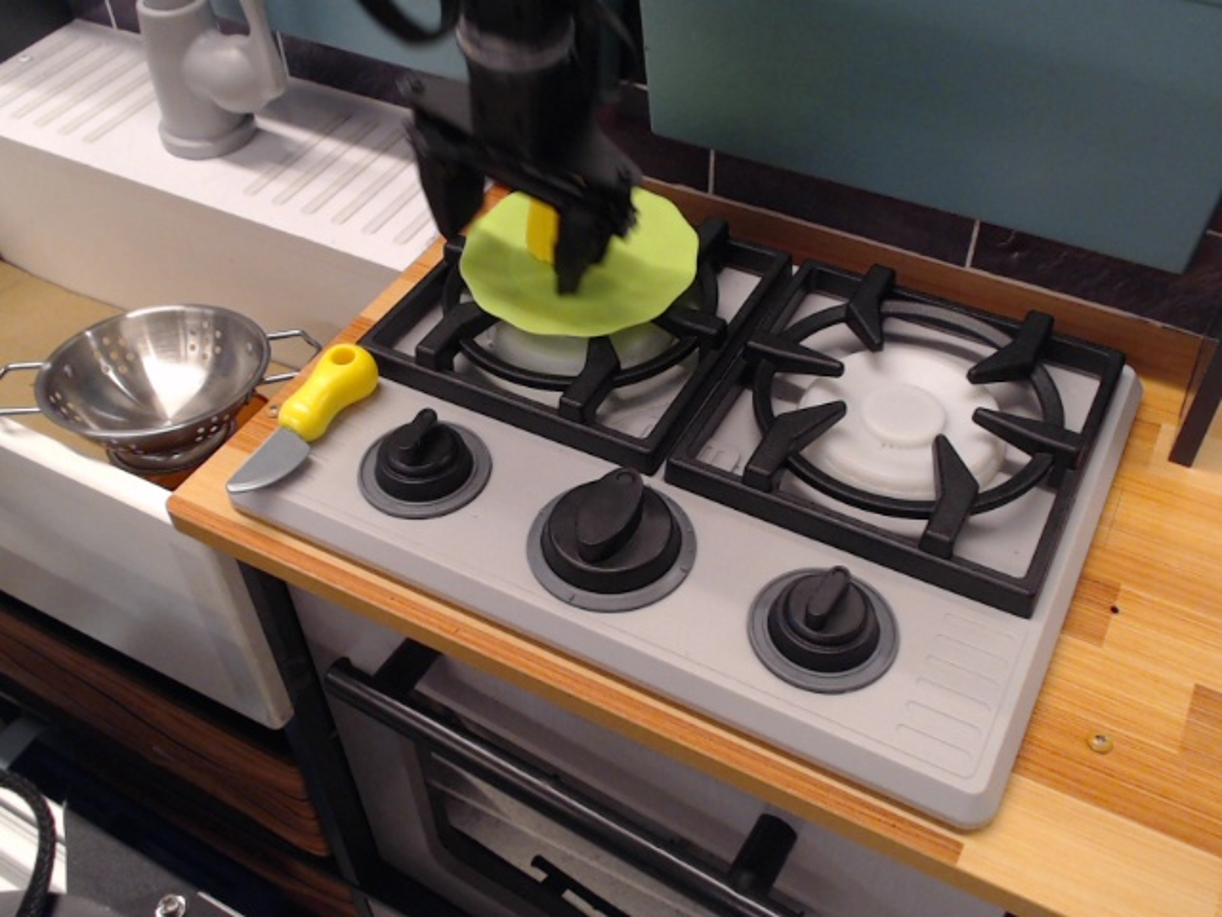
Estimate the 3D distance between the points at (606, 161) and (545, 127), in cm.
2.8
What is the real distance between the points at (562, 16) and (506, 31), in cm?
1.9
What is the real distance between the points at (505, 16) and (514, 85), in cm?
2.3
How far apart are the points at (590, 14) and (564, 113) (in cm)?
5.0
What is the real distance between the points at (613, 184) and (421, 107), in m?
0.081
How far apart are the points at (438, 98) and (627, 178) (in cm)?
8.0
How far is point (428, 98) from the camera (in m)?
0.443
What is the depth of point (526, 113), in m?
0.411
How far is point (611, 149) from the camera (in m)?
0.438
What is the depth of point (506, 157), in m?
0.433
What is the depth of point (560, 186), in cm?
45.1
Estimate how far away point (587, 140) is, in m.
0.439
